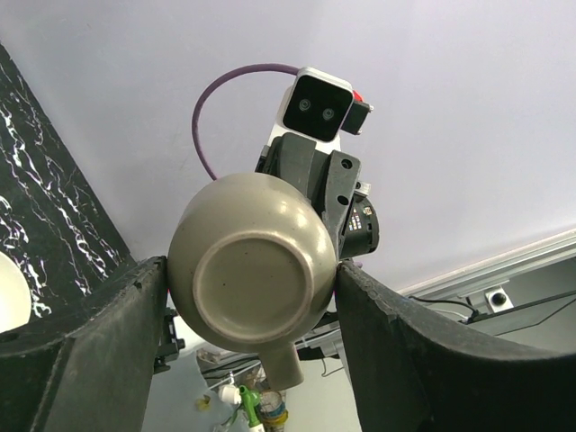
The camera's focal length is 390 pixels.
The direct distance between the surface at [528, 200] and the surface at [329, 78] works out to 0.65 meters.
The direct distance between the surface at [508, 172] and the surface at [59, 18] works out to 0.86 meters.
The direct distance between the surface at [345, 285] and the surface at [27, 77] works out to 0.80 meters.
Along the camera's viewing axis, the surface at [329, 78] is 0.27 meters out.
